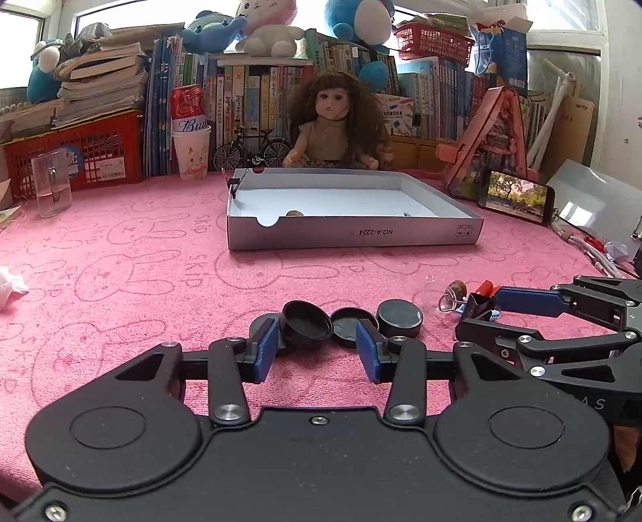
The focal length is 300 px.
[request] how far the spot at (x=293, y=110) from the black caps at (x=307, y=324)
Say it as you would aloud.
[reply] forty-eight centimetres
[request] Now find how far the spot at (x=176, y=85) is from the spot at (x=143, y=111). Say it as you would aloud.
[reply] nine centimetres
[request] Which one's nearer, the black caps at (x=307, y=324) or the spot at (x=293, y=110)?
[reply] the black caps at (x=307, y=324)
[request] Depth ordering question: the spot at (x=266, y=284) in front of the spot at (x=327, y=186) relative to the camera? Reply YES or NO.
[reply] YES
